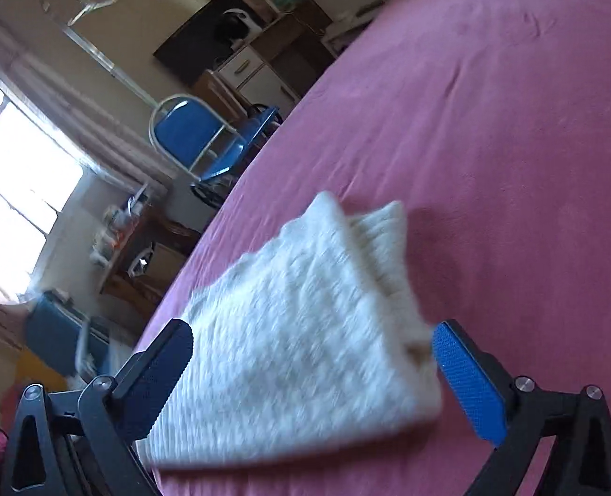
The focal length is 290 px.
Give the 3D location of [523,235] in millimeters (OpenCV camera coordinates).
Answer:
(151, -7, 163)

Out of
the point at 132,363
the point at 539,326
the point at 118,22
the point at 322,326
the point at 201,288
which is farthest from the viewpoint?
the point at 118,22

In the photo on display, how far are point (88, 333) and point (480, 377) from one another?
2075mm

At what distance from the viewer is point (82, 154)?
130.7cm

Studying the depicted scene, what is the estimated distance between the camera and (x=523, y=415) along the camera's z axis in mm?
52

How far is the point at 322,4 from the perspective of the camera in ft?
4.835

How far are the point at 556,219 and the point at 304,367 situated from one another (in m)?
0.204

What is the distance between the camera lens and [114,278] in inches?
54.37

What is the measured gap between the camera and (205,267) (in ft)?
1.657

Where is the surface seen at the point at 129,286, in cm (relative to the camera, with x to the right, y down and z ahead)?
(-97.6, 22.0, 142.3)

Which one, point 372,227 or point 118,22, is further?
point 118,22

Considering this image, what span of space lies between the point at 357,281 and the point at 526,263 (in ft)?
0.390

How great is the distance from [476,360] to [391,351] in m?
0.079

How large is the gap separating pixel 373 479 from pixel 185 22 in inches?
94.98

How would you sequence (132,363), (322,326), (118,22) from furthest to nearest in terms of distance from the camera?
(118,22) > (322,326) > (132,363)

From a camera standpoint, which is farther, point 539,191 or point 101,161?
point 101,161

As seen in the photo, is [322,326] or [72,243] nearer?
[322,326]

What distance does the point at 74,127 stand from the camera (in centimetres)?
121.8

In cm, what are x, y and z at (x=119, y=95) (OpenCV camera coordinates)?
(-121.2, -96.9, 143.1)

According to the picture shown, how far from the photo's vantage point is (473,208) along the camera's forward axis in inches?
8.04

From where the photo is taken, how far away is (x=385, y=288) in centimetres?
19.2

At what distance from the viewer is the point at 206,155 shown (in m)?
1.323

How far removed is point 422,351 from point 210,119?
143.4 centimetres
